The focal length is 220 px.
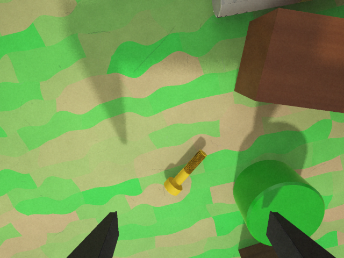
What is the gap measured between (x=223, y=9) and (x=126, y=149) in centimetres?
9.3

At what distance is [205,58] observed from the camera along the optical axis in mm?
121

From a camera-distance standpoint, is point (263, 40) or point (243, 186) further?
point (243, 186)

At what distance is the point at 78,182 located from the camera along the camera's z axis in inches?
5.63

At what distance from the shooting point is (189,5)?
0.112 m

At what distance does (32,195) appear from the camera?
14.5 centimetres

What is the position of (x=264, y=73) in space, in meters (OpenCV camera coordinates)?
(0.039, -0.023, 0.092)

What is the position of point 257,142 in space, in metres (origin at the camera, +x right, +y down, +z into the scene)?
(0.054, 0.009, 0.136)

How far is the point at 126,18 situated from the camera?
11.4 cm

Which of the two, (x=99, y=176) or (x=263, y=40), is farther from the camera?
(x=99, y=176)

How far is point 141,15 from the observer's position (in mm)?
114

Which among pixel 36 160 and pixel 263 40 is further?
pixel 36 160

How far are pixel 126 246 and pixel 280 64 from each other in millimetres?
154

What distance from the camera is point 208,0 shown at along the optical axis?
0.367 feet

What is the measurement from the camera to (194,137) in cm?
13.4

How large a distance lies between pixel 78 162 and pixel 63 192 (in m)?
0.025

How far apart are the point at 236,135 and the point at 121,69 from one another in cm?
7.9
